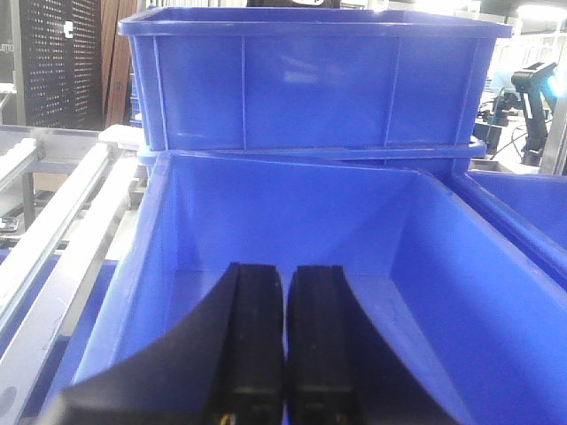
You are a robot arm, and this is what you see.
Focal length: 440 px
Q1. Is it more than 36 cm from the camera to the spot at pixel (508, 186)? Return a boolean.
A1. true

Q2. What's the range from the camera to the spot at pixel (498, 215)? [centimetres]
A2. 49 cm

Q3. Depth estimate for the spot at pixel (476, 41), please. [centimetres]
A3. 55 cm

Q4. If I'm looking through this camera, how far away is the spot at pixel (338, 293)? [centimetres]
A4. 10 cm

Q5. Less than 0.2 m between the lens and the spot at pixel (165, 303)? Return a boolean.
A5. false

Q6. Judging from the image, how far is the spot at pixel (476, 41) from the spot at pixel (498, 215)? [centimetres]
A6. 22 cm

